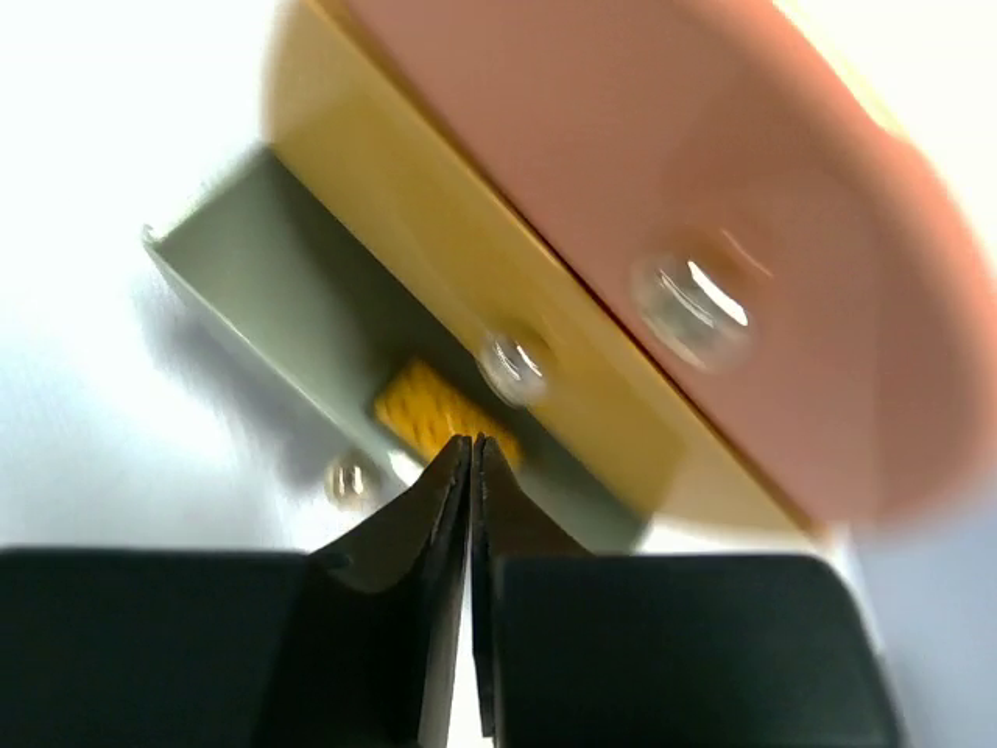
For a two-finger grasp, how wide is the metal knob located at <510, 365>?
(A) 23mm
(B) 45mm
A

the depth at the yellow drawer?
(A) 358mm
(B) 168mm
B

